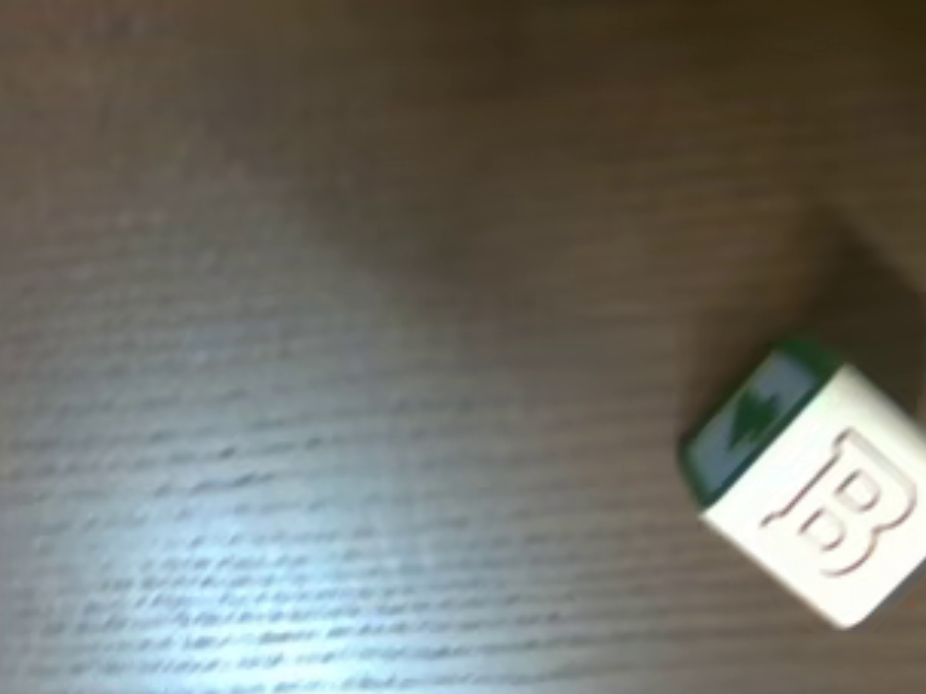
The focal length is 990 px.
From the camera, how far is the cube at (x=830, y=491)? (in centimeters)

14.2

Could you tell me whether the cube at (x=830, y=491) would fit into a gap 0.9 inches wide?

No

